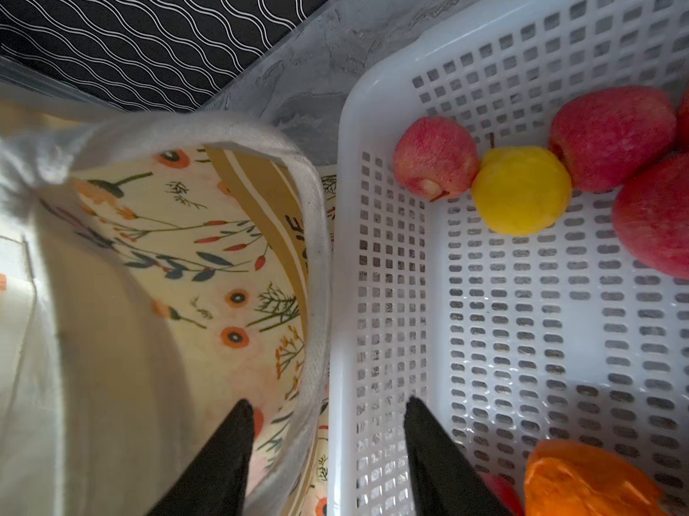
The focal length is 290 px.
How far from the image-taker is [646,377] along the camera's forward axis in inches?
7.26

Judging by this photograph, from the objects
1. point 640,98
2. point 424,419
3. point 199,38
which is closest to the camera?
point 424,419

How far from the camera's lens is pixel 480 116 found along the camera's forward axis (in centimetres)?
21.5

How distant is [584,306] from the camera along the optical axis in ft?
0.665

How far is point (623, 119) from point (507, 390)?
17.8cm

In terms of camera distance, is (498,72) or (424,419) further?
(498,72)

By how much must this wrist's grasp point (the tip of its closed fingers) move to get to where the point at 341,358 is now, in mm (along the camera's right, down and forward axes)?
(3, 14, 99)

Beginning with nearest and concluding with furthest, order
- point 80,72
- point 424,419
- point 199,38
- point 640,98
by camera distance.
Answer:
point 424,419, point 640,98, point 199,38, point 80,72

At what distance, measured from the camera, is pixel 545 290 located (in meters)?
0.216

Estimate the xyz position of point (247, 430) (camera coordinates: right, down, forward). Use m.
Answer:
(-0.030, 0.049, 0.087)

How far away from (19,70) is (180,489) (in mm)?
810

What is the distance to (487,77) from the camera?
0.188 meters

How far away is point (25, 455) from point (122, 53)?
0.593 m

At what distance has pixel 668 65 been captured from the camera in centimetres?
16.6

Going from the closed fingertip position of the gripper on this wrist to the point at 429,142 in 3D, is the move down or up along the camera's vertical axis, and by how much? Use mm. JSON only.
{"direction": "up", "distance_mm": 122}

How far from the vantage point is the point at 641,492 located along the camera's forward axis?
14.7 cm

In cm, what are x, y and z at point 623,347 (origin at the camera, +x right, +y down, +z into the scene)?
(17.3, 5.2, 19.2)

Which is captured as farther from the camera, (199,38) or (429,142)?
(199,38)

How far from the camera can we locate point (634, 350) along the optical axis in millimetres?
188

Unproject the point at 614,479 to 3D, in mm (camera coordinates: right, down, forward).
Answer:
(131, 101, 152)

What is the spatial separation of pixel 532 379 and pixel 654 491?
0.242 feet

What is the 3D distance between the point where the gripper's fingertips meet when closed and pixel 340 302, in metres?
0.105

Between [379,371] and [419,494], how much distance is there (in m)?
0.128

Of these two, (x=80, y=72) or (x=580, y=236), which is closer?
(x=580, y=236)

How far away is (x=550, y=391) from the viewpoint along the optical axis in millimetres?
208

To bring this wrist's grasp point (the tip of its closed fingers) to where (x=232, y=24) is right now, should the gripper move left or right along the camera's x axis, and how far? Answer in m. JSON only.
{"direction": "left", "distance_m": 0.177}

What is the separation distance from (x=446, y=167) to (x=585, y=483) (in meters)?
0.175
